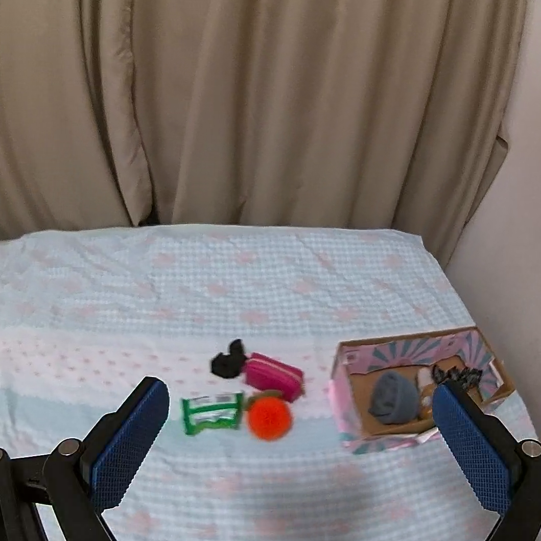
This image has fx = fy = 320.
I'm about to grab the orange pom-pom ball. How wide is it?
approx. 7.4 cm

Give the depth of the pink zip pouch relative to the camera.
approx. 51.1 cm

